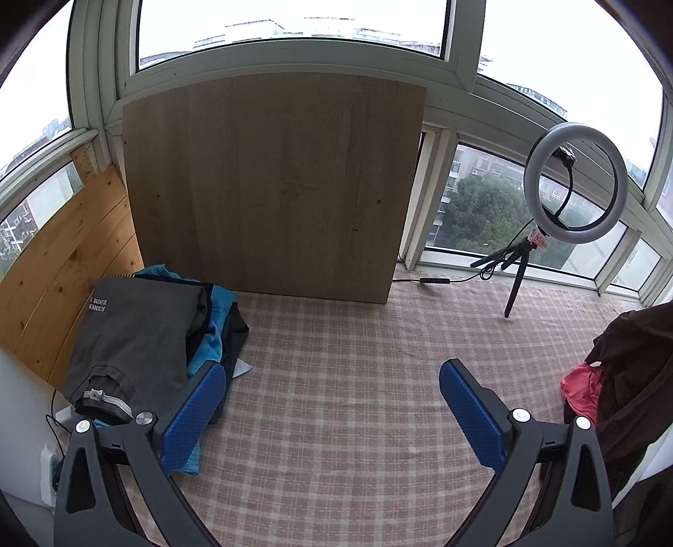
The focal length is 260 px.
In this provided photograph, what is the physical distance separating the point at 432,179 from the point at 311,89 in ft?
0.86

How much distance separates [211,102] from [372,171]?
26.6 centimetres

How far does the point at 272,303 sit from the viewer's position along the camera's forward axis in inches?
18.34

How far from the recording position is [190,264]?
449 millimetres

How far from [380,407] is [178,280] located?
36.1 cm

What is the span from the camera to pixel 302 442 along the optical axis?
0.30m

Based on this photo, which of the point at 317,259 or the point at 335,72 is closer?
the point at 335,72

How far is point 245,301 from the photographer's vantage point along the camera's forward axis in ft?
1.52

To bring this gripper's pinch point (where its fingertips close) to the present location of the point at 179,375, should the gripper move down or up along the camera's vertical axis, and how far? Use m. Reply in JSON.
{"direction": "down", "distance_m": 0.062}

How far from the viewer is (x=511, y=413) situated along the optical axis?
0.06m

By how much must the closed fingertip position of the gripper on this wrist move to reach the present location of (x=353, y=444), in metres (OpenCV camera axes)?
(0.027, 0.185, 0.171)

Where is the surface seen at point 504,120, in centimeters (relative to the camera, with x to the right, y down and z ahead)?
(28.2, -26.8, 29.2)

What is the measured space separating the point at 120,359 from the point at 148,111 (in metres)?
0.38

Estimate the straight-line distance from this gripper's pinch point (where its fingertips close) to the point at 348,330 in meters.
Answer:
0.31

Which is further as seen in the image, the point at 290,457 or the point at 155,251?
the point at 155,251

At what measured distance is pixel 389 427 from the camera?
1.058ft

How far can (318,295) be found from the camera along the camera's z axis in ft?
1.57

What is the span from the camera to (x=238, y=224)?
400 millimetres

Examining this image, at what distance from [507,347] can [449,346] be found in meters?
0.14

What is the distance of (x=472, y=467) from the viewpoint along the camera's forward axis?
0.27 meters

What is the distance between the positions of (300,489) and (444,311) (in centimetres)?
40.9

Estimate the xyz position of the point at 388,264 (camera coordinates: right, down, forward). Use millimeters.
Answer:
(93, -31, 436)

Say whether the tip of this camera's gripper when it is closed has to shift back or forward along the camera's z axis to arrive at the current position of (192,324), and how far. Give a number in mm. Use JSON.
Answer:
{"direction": "forward", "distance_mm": 153}

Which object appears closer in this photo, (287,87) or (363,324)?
(287,87)

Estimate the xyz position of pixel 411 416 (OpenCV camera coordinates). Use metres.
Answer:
(0.115, 0.197, 0.335)
